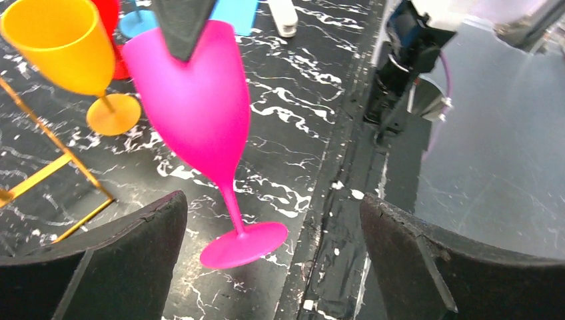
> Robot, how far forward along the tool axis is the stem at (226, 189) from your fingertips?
around 47 mm
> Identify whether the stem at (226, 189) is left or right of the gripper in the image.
left
